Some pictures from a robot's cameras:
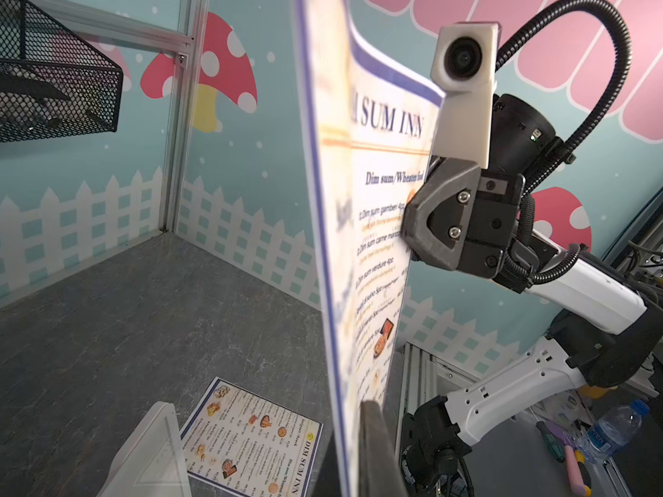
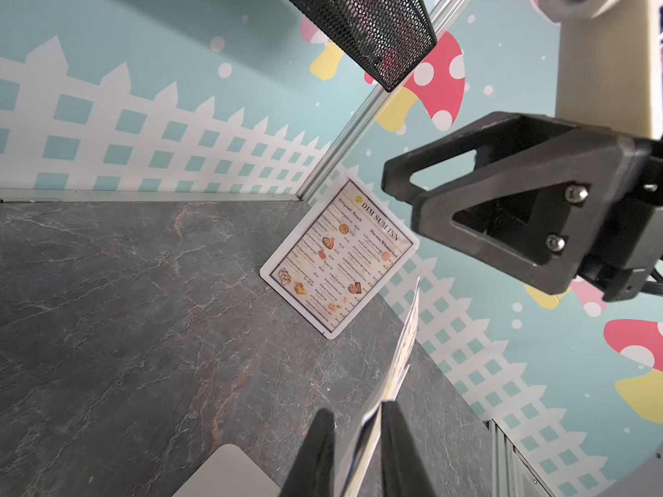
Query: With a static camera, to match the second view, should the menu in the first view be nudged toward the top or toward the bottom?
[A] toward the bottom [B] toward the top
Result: B
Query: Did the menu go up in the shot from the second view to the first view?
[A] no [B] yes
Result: A
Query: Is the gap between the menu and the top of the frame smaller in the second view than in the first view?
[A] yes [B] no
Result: A
